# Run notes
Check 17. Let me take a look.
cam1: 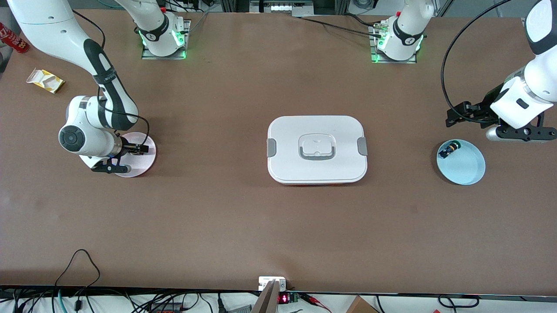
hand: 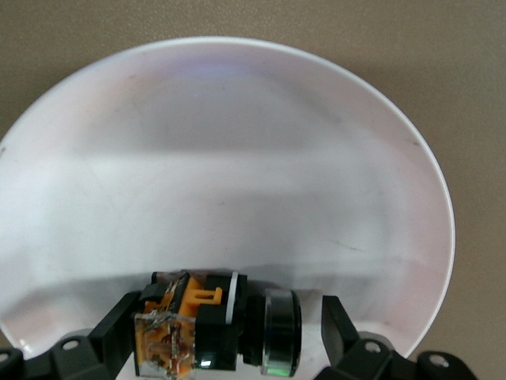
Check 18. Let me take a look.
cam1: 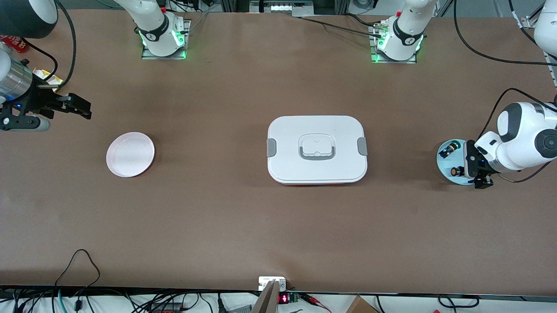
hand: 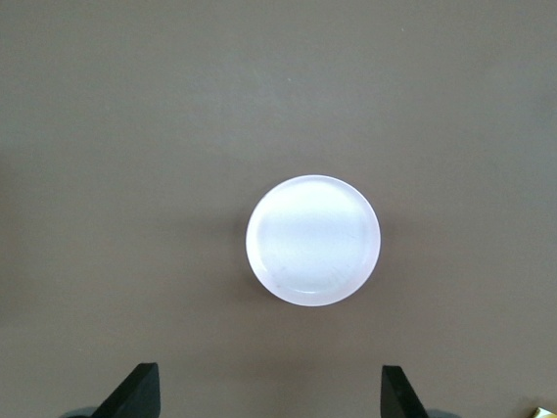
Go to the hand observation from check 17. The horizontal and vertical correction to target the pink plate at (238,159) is 4 mm right and 77 mm up.
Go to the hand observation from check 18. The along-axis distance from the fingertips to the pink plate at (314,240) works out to 376 mm.
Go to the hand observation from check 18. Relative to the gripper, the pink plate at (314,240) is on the right.
